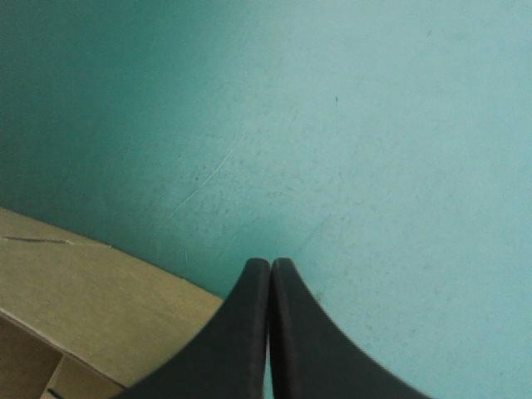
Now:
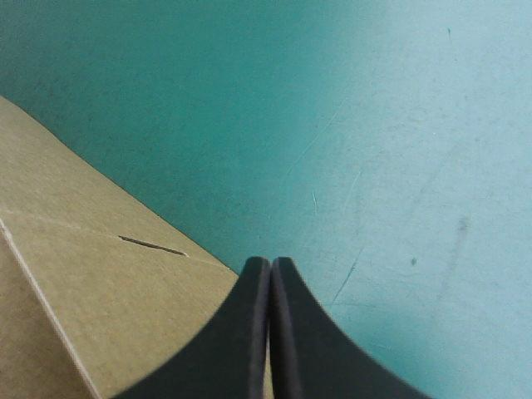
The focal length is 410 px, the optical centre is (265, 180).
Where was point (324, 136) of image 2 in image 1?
[206, 194]
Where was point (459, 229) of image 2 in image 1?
hidden
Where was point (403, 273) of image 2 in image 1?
hidden
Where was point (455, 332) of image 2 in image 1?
out of view
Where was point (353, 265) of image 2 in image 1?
hidden
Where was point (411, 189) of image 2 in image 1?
hidden
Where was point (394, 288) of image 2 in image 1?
hidden
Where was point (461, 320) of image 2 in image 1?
out of view
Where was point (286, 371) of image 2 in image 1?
on the gripper
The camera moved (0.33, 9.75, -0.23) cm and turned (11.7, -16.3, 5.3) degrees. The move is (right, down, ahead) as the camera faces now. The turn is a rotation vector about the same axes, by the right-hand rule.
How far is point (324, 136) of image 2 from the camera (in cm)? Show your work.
In image 1: (206, 194)
Lens distortion: small
With the camera's turn undone = (206, 194) rotated by (-11.7, 16.3, -5.3) degrees = (329, 280)
Shift in y = 280 − 136 = 144 px
Pixels from centre = 280 − 180 = 100 px
Depth = (focal length × move down − pixels from centre × move ahead) / shift = (410 × 9.75 − 100 × (-0.23)) / 144 = (3997.5 − (-23)) / 144 = 4020.5 / 144 = 27.9 cm
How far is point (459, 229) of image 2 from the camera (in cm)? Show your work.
In image 1: hidden, so can't triangulate
Depth by eye ≈ 24.0 cm
